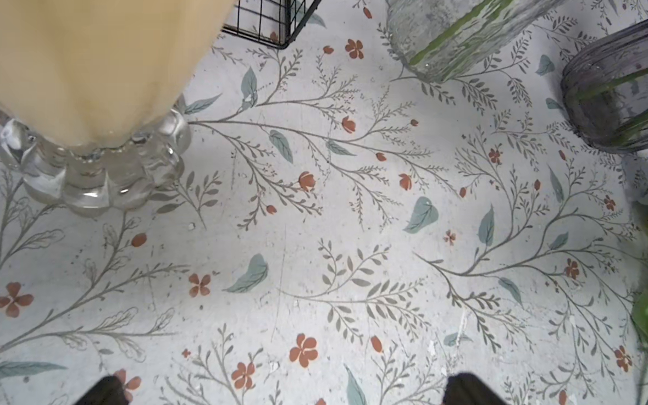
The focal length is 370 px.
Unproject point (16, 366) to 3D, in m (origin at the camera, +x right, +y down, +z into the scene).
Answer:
(-0.135, 0.067, 0.151)

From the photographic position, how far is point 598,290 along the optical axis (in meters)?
0.333

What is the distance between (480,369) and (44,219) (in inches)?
10.73

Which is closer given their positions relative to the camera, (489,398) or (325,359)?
(489,398)

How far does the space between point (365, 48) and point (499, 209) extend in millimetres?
155

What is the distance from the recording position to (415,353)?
24.3cm

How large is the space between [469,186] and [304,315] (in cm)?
16.2

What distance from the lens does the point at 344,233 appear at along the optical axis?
239mm

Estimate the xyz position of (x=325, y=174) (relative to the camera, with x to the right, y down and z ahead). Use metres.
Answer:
(0.000, -0.018, 0.242)

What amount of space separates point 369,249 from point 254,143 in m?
0.097

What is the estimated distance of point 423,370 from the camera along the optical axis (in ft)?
0.796

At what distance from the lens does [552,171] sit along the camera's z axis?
1.125 feet

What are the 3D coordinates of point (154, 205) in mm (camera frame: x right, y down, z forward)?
(-92, 1, 190)

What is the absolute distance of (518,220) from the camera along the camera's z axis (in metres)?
0.310

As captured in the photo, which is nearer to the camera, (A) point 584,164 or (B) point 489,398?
(B) point 489,398

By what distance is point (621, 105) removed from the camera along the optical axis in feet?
1.140

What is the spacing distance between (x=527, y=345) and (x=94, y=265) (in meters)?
0.287

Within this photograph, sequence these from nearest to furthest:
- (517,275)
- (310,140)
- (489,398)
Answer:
(489,398) < (310,140) < (517,275)

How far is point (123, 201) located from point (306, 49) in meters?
0.155

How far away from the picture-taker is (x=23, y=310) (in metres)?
0.156

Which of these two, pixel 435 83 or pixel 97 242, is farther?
pixel 435 83

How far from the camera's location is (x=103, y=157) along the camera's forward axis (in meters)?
0.159

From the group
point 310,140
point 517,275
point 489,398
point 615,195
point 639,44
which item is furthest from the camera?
point 615,195
